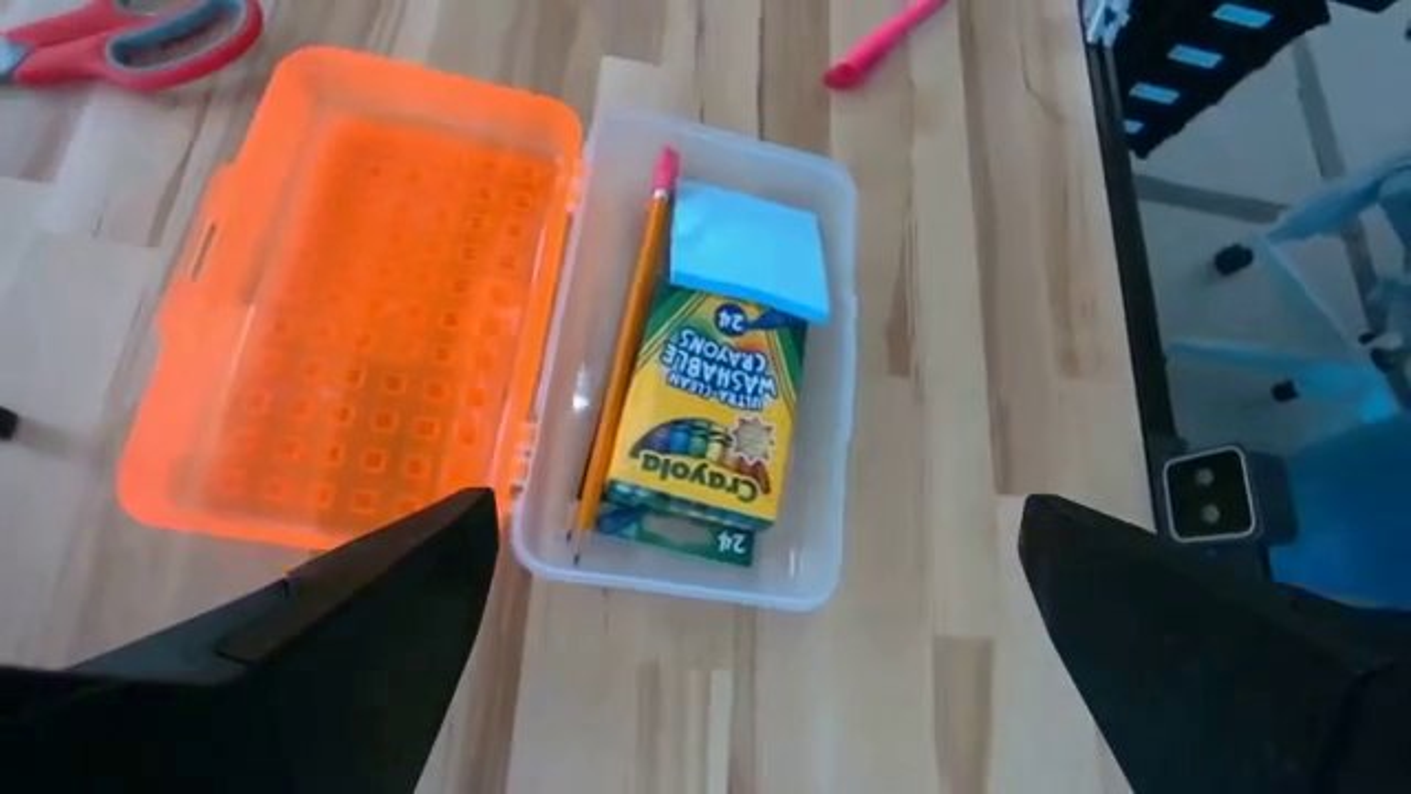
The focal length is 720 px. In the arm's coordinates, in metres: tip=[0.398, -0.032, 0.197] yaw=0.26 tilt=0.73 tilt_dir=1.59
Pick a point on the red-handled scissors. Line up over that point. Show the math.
Red-handled scissors: at (100, 43)
Spot straight below the gripper: (631, 618)
Gap right in the image ~ -0.252 m
Gap up in the image ~ 0.243 m
Image right, in the arm's axes = (cos(yaw), sin(yaw)) = (cos(0.26), sin(0.26)) = (0.966, 0.257)
Image up, in the arm's axes = (-sin(yaw), cos(yaw)) = (-0.257, 0.966)
Move = gap right * image right + gap up * image up = -0.252 * (0.966, 0.257) + 0.243 * (-0.257, 0.966) = (-0.306, 0.170) m
Goal = tip + move = (0.398, -0.032) + (-0.306, 0.170) = (0.092, 0.138) m
Length of the move = sqrt((-0.306)**2 + 0.170**2) = 0.350 m
Lined up to begin with (within 0.02 m)? 0.350 >= 0.02, so no
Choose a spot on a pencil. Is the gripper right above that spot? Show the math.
Pencil: at (669, 164)
Spot straight below the gripper: (631, 618)
Gap right in the image ~ 0.007 m
Gap up in the image ~ 0.217 m
Image right, in the arm's axes = (cos(yaw), sin(yaw)) = (cos(0.26), sin(0.26)) = (0.966, 0.257)
Image up, in the arm's axes = (-sin(yaw), cos(yaw)) = (-0.257, 0.966)
Move = gap right * image right + gap up * image up = 0.007 * (0.966, 0.257) + 0.217 * (-0.257, 0.966) = (-0.049, 0.211) m
Goal = tip + move = (0.398, -0.032) + (-0.049, 0.211) = (0.349, 0.179) m
Length of the move = sqrt((-0.049)**2 + 0.211**2) = 0.217 m
Lined up (within 0.02 m)? 0.217 >= 0.02, so no
